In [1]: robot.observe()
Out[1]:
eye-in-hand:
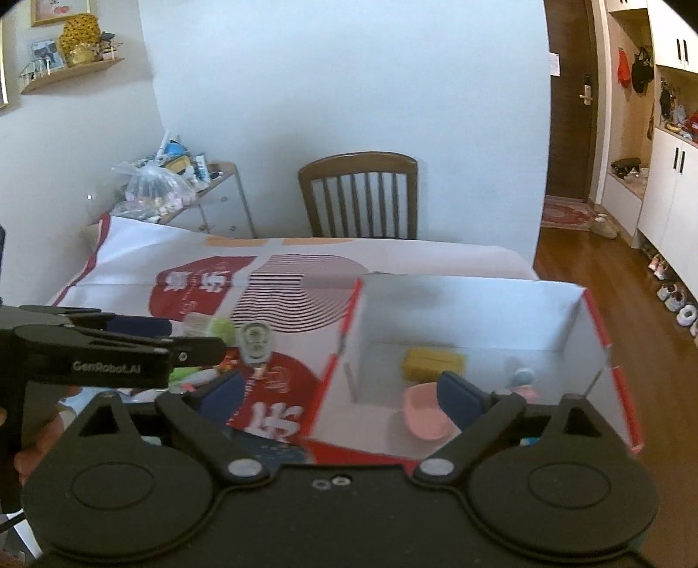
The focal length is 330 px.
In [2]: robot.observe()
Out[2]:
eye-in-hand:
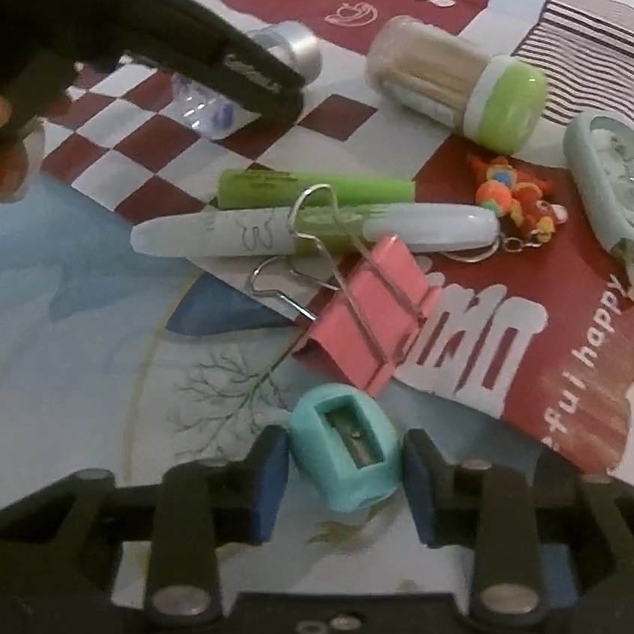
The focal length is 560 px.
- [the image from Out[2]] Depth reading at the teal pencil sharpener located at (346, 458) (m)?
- 0.129m
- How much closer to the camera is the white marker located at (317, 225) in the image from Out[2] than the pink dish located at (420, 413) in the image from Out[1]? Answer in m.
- 0.124m
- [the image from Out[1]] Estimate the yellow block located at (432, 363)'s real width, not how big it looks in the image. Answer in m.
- 0.040m
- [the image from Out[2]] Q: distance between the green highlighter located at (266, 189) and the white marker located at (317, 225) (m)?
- 0.032m
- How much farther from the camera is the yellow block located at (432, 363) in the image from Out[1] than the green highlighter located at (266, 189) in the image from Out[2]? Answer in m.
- 0.133m
